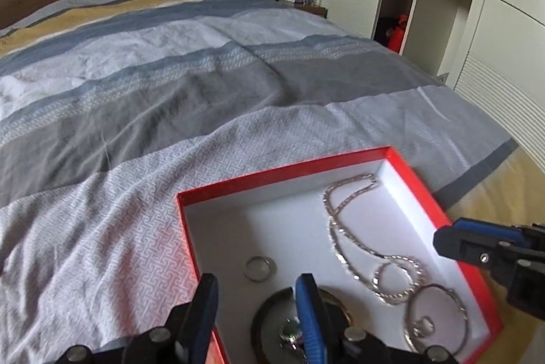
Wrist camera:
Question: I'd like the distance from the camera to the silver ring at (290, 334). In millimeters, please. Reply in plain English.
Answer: Its depth is about 175 mm.

